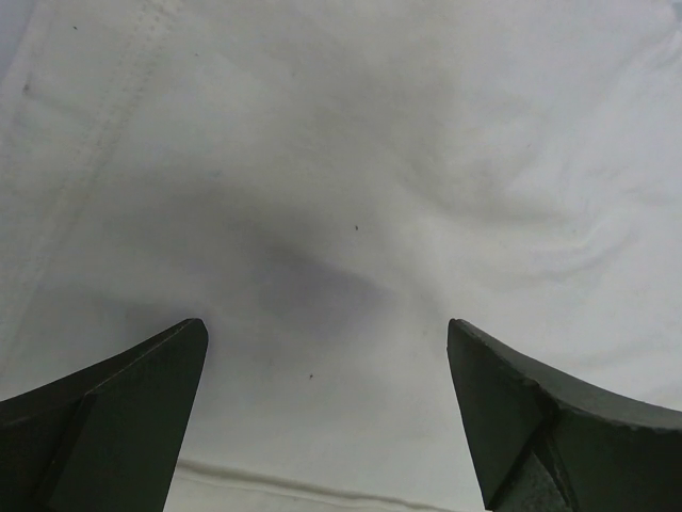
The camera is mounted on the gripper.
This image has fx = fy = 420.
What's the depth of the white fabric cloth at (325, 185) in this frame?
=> about 6.3 in
